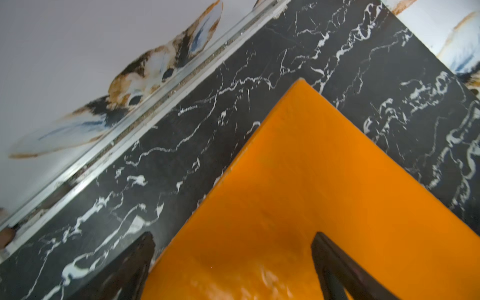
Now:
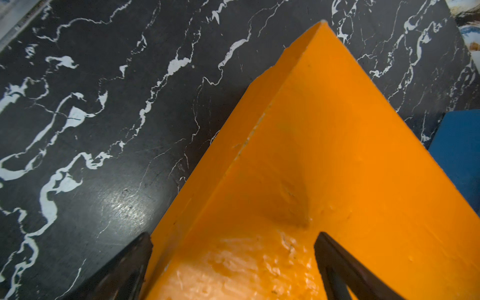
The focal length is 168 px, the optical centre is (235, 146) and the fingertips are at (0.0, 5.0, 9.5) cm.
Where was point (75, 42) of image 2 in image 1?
[149, 165]
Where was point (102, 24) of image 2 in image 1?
[170, 152]
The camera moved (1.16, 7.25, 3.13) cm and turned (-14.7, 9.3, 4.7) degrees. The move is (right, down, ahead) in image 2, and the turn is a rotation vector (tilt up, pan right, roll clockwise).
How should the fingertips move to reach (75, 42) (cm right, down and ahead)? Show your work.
Match in image 1: (149, 165)
Lens distortion: small, but non-square pixels can throw off triangulation
Depth ≈ 15.7 cm
Right of the camera ≈ -15.0 cm
Down from the camera ≈ -9.1 cm
Offset = (right, down, depth) − fingertips = (-15.0, -9.1, 15.7) − (0.0, 5.0, 9.5) = (-15.0, -14.1, 6.2) cm
Between the fingers? no
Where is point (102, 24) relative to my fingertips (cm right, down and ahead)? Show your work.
Match in image 1: (170, 152)
Lens distortion: small, but non-square pixels can throw off triangulation
Depth ≈ 16.2 cm
Right of the camera ≈ -12.8 cm
Down from the camera ≈ -11.0 cm
Offset = (right, down, depth) − fingertips = (-12.8, -11.0, 16.2) − (0.0, 5.0, 9.5) = (-12.8, -16.0, 6.7) cm
Between the fingers? no
